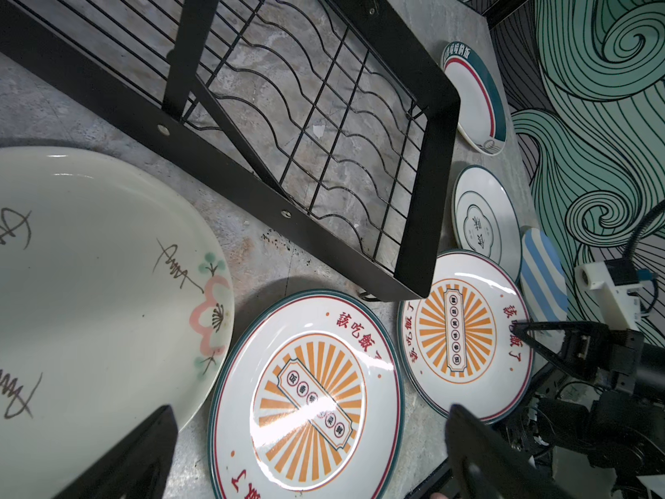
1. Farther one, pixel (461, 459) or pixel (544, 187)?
Pixel (544, 187).
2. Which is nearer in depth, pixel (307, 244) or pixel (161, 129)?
Pixel (161, 129).
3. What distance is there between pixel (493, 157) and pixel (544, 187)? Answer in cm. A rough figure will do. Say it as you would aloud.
Twenty-two centimetres.
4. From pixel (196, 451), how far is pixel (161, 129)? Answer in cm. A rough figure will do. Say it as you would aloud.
Twenty-two centimetres.
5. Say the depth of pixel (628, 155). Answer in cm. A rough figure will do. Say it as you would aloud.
Sixty centimetres.
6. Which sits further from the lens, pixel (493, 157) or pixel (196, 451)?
Pixel (493, 157).
